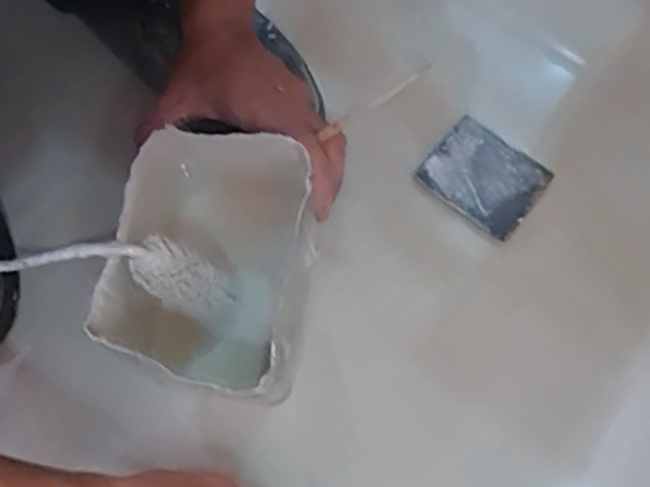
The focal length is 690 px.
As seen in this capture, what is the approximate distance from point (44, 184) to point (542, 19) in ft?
1.54

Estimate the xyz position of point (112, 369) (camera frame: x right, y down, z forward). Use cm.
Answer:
(-16.3, 9.7, 53.2)

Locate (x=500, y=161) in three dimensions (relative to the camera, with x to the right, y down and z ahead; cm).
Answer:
(14.2, -6.6, 55.9)

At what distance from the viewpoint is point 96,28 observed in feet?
1.72

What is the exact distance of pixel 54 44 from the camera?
0.59m

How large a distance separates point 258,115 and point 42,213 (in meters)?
0.23

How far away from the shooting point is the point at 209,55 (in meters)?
0.48

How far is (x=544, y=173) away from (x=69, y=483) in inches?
15.98

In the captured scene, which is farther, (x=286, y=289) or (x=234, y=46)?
(x=286, y=289)

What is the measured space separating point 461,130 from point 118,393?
34.3cm

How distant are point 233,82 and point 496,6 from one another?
0.31 m

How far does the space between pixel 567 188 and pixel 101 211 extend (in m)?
0.40

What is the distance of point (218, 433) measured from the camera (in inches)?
20.29

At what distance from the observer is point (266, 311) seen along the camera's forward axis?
53.3 cm

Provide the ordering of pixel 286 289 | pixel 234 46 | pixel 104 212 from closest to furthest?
pixel 234 46 → pixel 286 289 → pixel 104 212

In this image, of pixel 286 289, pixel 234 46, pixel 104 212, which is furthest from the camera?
pixel 104 212

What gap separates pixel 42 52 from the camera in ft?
1.94

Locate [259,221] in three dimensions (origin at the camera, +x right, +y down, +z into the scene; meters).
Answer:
(-0.051, -0.017, 0.541)

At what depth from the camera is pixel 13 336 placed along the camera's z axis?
0.53 metres

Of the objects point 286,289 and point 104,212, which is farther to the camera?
point 104,212

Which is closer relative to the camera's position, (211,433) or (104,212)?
(211,433)

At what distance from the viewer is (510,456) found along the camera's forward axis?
0.54 meters

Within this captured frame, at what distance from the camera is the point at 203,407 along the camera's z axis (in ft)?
1.72
